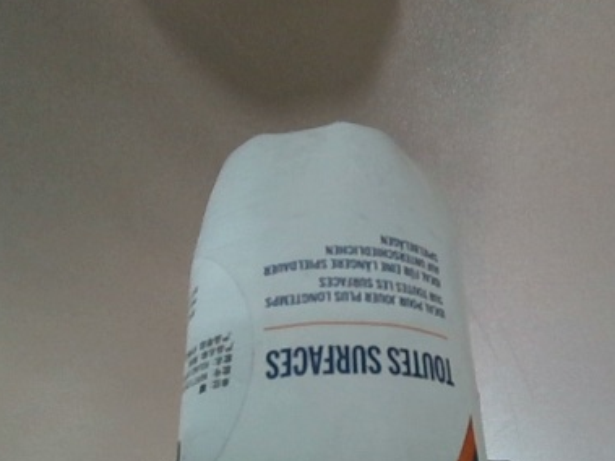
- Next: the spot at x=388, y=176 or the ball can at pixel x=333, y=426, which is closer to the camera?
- The ball can at pixel x=333, y=426
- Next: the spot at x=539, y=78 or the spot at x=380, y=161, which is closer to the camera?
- The spot at x=380, y=161
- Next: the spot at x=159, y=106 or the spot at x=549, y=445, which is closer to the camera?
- The spot at x=159, y=106
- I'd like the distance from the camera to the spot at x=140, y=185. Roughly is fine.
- Around 26 centimeters
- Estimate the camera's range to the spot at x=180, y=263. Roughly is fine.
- Around 30 centimeters
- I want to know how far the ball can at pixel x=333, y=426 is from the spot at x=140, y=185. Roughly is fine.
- Around 17 centimeters
